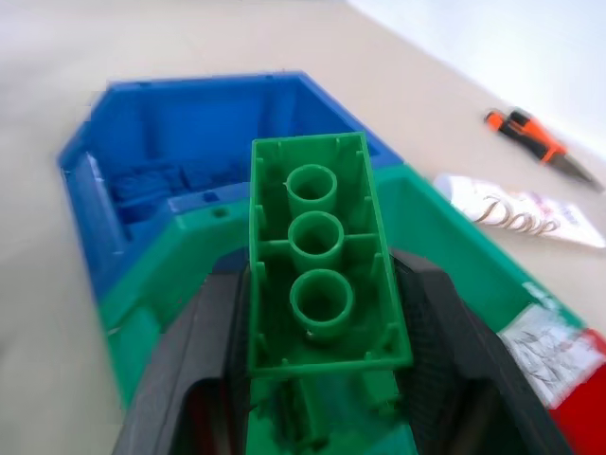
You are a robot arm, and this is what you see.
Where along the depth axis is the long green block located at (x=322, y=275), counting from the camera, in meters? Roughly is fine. The camera is 0.08 m from the long green block located at (x=322, y=275).
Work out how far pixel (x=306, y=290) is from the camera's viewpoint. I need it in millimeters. It's 79 mm away.
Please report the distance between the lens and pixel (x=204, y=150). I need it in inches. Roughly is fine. 11 in, roughly.
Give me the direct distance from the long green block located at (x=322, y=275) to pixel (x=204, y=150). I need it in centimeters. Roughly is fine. Looks like 23 cm.
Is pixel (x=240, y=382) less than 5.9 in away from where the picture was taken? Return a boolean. true
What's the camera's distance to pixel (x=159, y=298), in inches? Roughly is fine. The camera is 7 in from pixel (x=159, y=298).
